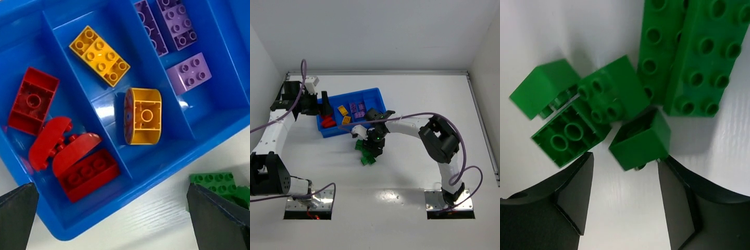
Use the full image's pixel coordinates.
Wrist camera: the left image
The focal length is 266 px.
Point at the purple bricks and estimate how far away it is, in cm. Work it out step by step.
Position in the image: (189, 72)
Edges: (182, 60), (195, 86)
Apparent size = √((195 - 182)² + (86 - 60)²) = 29 px
Real size ≈ 3.2 cm
Distance = focal length × real size / apparent size = 266 × 3.2 / 29 = 29.4 cm
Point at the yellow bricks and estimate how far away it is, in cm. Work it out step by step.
Position in the image: (99, 56)
Edges: (78, 36), (122, 77)
Apparent size = √((122 - 78)² + (77 - 36)²) = 60 px
Real size ≈ 6.4 cm
Distance = focal length × real size / apparent size = 266 × 6.4 / 60 = 28.4 cm
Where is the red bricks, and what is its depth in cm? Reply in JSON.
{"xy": [32, 100], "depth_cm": 26.2}
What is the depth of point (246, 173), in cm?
38.5
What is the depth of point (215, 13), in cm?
34.6
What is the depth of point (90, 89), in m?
0.305
